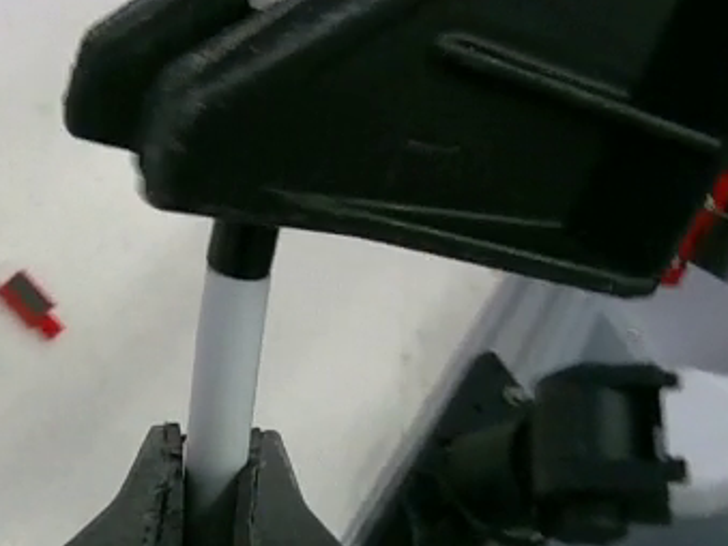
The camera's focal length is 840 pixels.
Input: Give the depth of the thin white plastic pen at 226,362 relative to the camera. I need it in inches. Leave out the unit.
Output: 4.2
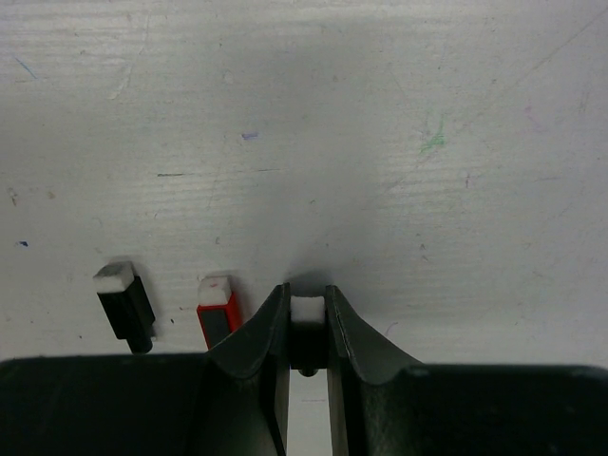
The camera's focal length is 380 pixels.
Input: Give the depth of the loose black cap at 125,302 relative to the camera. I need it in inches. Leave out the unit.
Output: 5.7
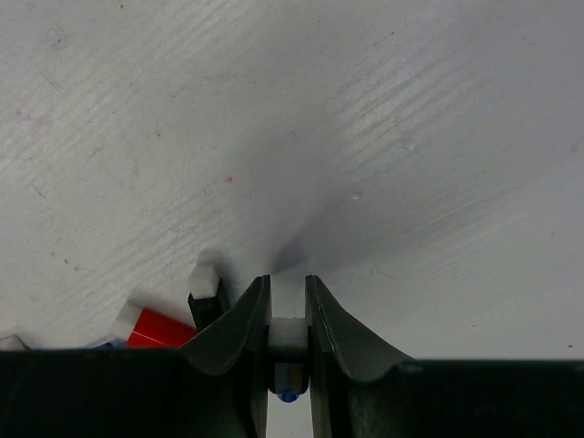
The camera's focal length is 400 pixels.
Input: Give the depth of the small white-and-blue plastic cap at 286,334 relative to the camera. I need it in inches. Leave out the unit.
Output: 4.6
